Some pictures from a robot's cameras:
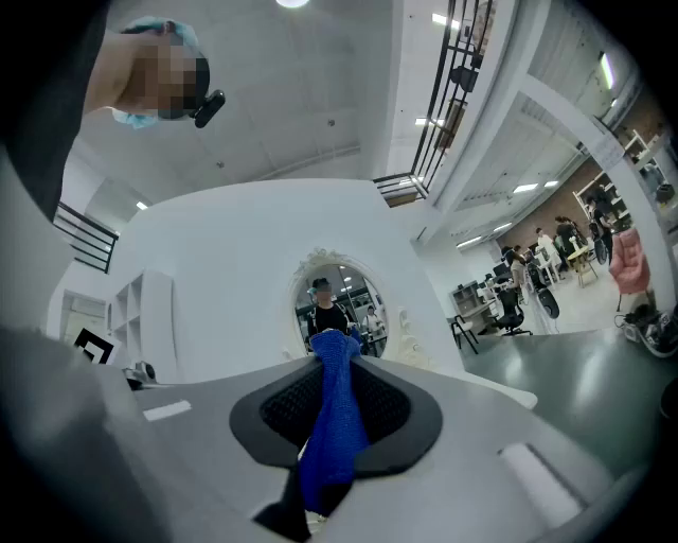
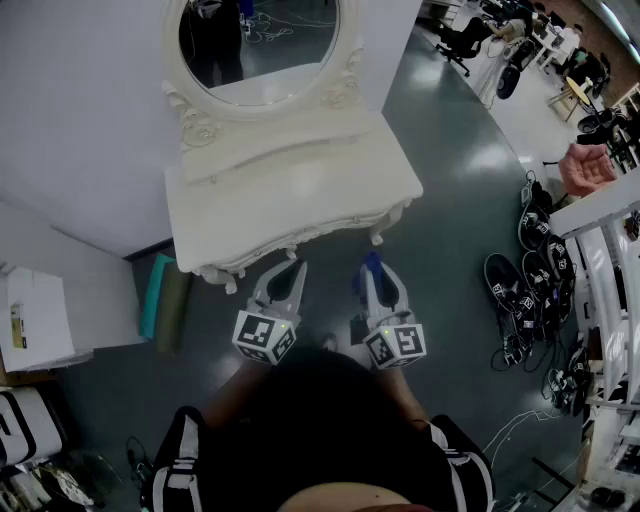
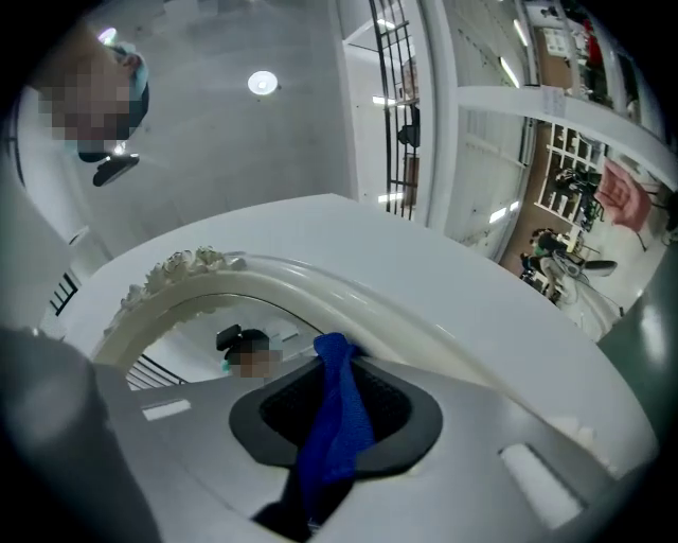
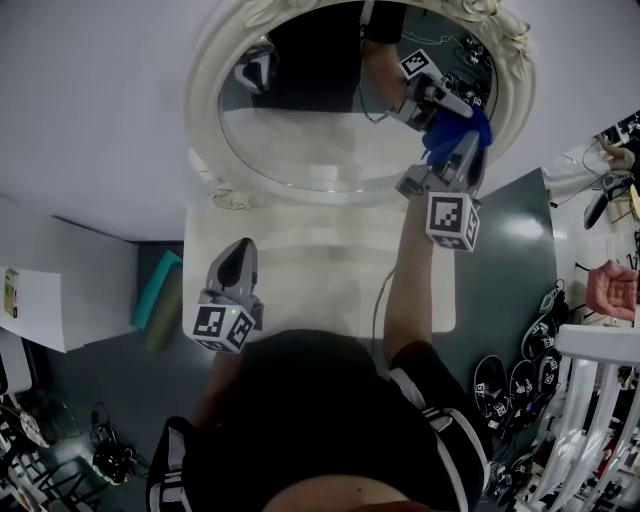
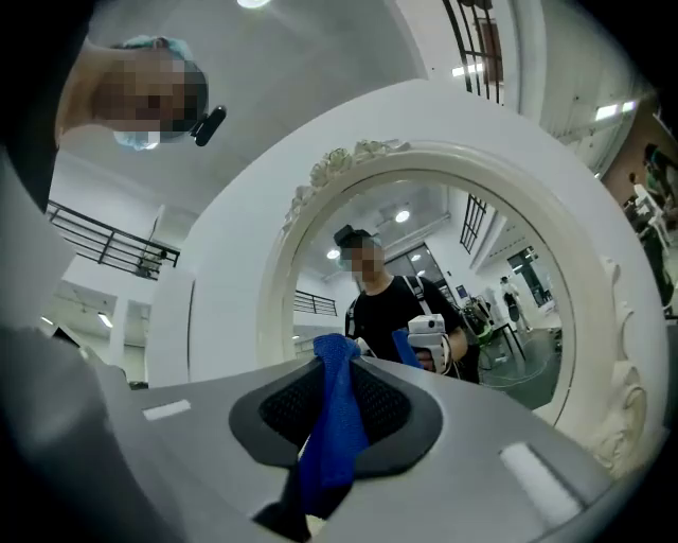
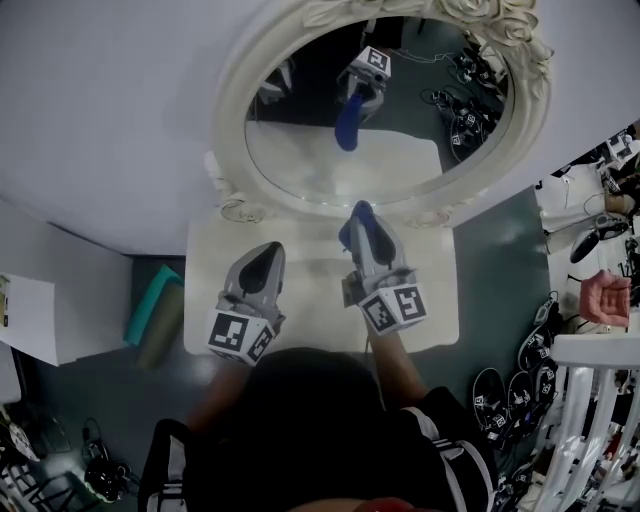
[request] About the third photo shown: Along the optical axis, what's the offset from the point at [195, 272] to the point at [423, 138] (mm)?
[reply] 1399 mm.
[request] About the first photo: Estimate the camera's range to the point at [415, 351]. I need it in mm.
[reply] 640 mm.
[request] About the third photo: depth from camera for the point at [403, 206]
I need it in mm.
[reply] 2795 mm.
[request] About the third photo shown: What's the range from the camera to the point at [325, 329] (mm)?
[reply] 133 mm.
